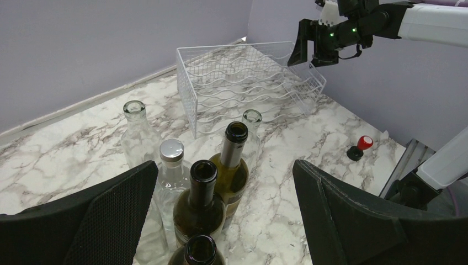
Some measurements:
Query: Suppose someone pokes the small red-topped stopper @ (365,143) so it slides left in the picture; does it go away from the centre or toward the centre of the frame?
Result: toward the centre
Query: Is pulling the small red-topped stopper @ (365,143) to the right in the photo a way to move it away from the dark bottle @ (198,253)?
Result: yes
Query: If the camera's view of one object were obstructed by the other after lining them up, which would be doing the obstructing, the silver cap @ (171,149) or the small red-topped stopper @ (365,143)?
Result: the silver cap
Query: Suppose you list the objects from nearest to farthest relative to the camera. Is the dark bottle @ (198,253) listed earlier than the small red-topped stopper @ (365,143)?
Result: yes
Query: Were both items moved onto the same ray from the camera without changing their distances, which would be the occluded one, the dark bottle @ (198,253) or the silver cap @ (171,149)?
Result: the silver cap
